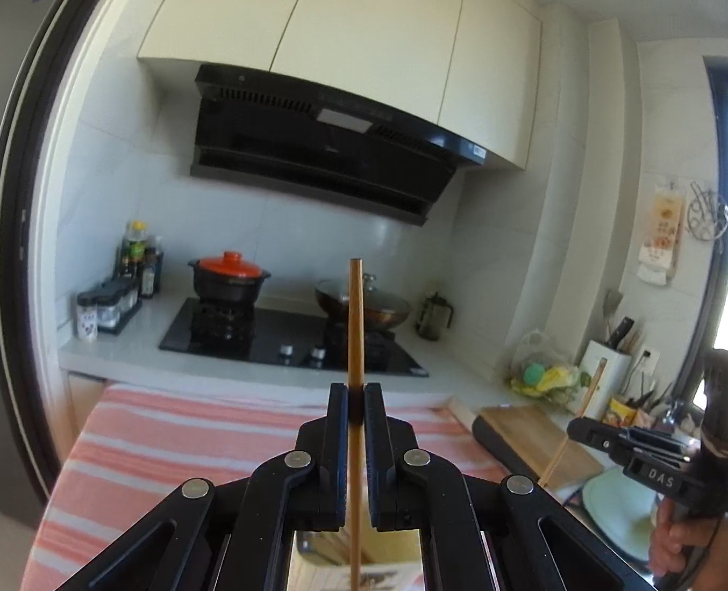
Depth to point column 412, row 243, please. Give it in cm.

137 centimetres

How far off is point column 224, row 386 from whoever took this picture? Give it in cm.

65 centimetres

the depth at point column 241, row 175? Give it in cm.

100 centimetres

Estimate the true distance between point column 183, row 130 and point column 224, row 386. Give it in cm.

91 centimetres

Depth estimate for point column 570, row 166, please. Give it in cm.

94 centimetres

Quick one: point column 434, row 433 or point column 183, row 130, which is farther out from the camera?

point column 183, row 130

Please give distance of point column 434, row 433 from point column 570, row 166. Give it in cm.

98 centimetres

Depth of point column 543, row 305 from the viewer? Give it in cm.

104 centimetres

